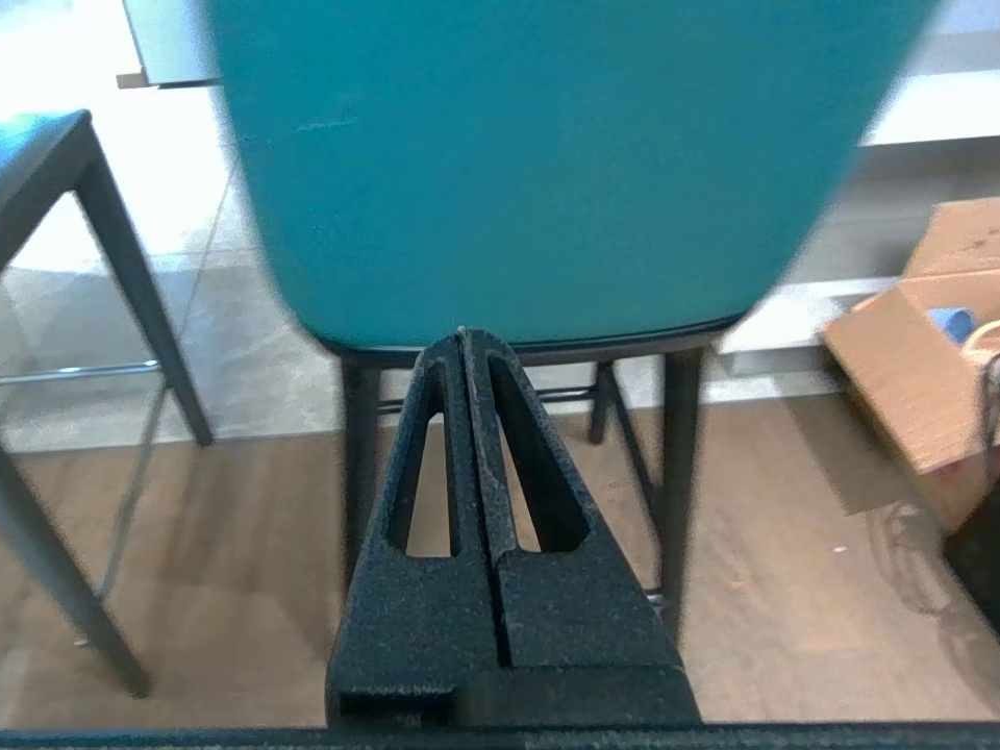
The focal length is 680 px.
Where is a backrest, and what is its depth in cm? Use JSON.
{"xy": [544, 170], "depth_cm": 34.4}
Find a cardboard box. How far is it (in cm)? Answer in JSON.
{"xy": [988, 267], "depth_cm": 100.5}
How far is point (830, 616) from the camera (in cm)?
88.4
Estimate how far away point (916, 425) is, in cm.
88.8
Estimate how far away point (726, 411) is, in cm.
115.1
